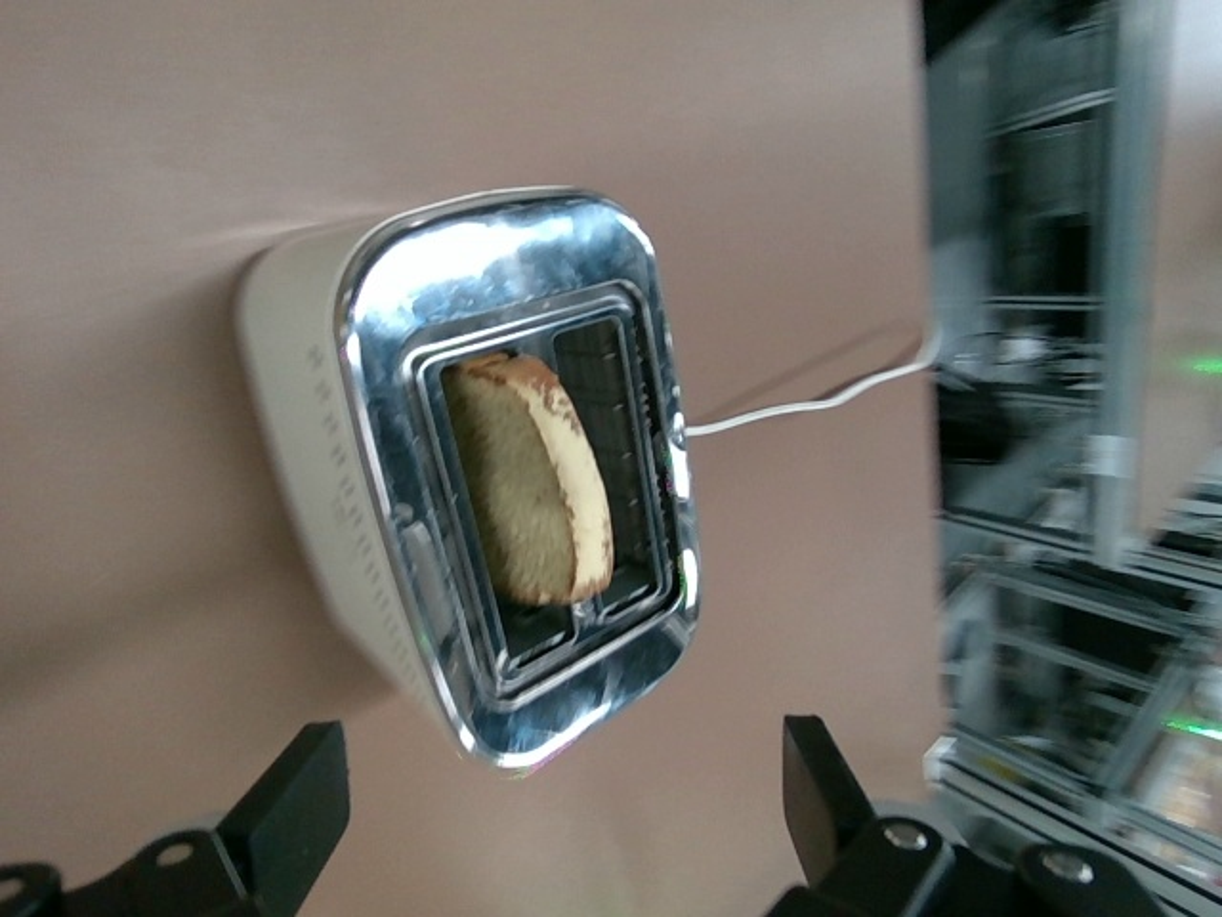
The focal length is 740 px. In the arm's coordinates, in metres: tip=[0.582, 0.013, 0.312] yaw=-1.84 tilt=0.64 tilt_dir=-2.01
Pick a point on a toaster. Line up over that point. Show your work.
Toaster: pixel (382, 518)
Where the gripper would land: (262, 475)
Gap right in the picture ≈ 0.009 m
Gap up in the picture ≈ 0.014 m (as if seen from straight overhead; perspective puts the point's pixel below the landing spot)
Picture right, in the arm's axes = (cos(yaw), sin(yaw)) = (cos(-1.84), sin(-1.84)) = (-0.266, -0.964)
Picture up, in the arm's axes = (-sin(yaw), cos(yaw)) = (0.964, -0.266)
Move = gap right × picture right + gap up × picture up = 0.009 × (-0.266, -0.964) + 0.014 × (0.964, -0.266) = (0.011, -0.012) m
Goal = tip + move = (0.582, 0.013) + (0.011, -0.012) = (0.593, 0.001) m
Length of the move = √(0.011² + (-0.012)²) = 0.016 m
Lined up to begin with (within 0.02 m)? 0.016 < 0.02, so yes
